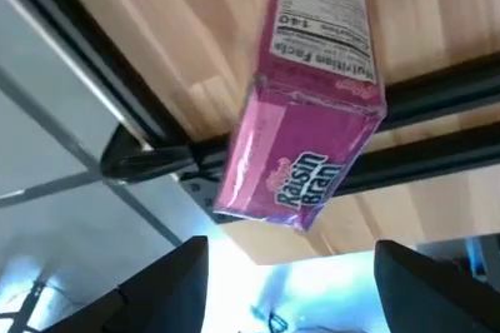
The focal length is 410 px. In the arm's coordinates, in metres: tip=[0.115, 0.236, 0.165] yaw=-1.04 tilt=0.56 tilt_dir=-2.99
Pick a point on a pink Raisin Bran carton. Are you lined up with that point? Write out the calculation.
Pink Raisin Bran carton: pixel (305, 119)
Where the gripper would land: (312, 156)
Error right in the picture ≈ -0.003 m
Error up in the picture ≈ 0.015 m
Picture right, in the arm's axes = (cos(yaw), sin(yaw)) = (cos(-1.04), sin(-1.04)) = (0.506, -0.862)
Picture up, in the arm's axes = (-sin(yaw), cos(yaw)) = (0.862, 0.506)
Move = error right × picture right + error up × picture up = -0.003 × (0.506, -0.862) + 0.015 × (0.862, 0.506) = (0.011, 0.010) m
Goal = tip + move = (0.115, 0.236) + (0.011, 0.010) = (0.126, 0.246) m
Length of the move = √(0.011² + 0.010²) = 0.015 m
Lined up (within 0.02 m)? 0.015 < 0.02, so yes
